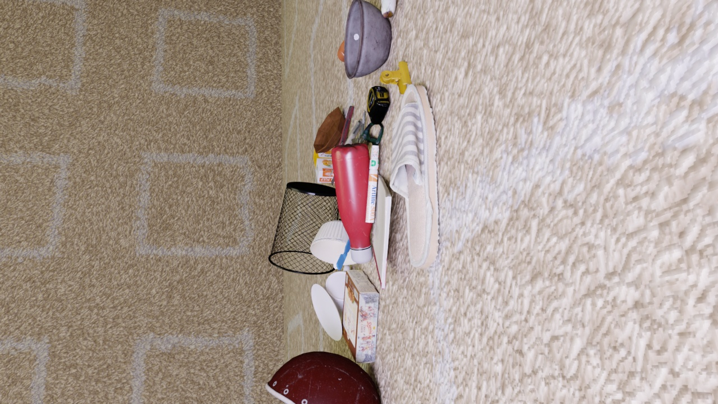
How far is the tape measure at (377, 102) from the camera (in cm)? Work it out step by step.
Edge pixels: (382, 86), (373, 124)
Actual span across the line of sight ≈ 7.2 cm
Span in pixels = √((382 - 373)² + (124 - 86)²) = 39 px
Focal length ≈ 510 px
Distance from the camera = focal length × actual span / span in pixels = 510 × 7.2 / 39 = 94.2 cm
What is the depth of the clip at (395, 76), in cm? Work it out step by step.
Edge pixels: (381, 72), (406, 87)
Actual span across the line of sight ≈ 4.9 cm
Span in pixels = √((406 - 381)² + (87 - 72)²) = 29 px
Distance from the camera = focal length × actual span / span in pixels = 510 × 4.9 / 29 = 86.2 cm
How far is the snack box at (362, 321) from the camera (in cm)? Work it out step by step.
Edge pixels: (361, 270), (357, 362)
Actual span across the line of sight ≈ 19.1 cm
Span in pixels = √((361 - 357)² + (362 - 270)²) = 92 px
Distance from the camera = focal length × actual span / span in pixels = 510 × 19.1 / 92 = 105.9 cm
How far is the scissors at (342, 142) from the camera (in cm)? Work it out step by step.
Edge pixels: (353, 106), (331, 185)
Actual span across the line of sight ≈ 19.3 cm
Span in pixels = √((353 - 331)² + (185 - 106)²) = 82 px
Distance from the camera = focal length × actual span / span in pixels = 510 × 19.3 / 82 = 120.0 cm
